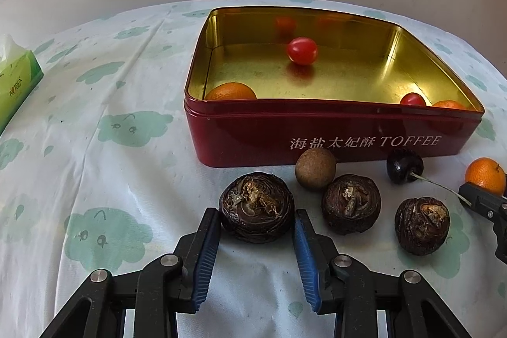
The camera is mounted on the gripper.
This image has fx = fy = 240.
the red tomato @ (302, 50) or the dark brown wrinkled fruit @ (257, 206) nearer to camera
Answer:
The dark brown wrinkled fruit sits closer.
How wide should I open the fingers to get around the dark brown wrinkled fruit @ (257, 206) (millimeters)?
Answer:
Looks like 36 millimeters.
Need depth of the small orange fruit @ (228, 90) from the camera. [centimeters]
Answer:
Looks like 15.1 centimeters.
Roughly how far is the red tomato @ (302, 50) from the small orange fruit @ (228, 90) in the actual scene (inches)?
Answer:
4.4 inches or so.
